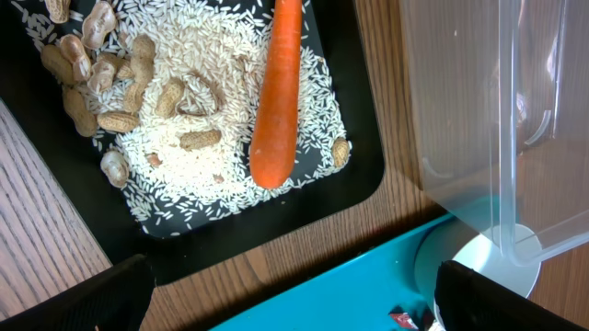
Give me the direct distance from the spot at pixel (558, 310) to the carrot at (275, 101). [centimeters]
Approximately 49.6cm.
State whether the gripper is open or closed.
The gripper is open.
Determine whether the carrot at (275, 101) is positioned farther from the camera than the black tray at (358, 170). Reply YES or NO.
NO
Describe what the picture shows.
A black tray holding scattered white rice, peanuts in their shells and a carrot sits on a wooden surface, beside a clear plastic container and a turquoise object with a white, round-rimmed item on it.
